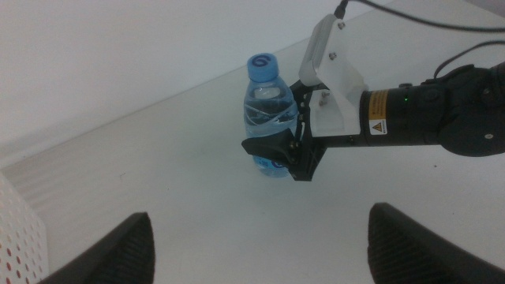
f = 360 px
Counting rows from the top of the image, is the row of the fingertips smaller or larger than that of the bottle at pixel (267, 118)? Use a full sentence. The row number is larger for the fingertips.
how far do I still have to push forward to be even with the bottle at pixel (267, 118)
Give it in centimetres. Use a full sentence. To be level with the bottle at pixel (267, 118), the gripper must still advance 26.0 cm.
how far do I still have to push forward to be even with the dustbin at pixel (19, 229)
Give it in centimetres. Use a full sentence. To be level with the dustbin at pixel (19, 229), the gripper must still advance 23.3 cm.
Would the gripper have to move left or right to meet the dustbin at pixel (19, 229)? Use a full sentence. Measured against the claw, the dustbin at pixel (19, 229) lies left.
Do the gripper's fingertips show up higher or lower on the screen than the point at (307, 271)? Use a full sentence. In the picture, the gripper's fingertips appear higher than the point at (307, 271).
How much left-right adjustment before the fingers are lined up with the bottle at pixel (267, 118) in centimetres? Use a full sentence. The left-right offset of the bottle at pixel (267, 118) with respect to the end effector is 1.2 cm right.
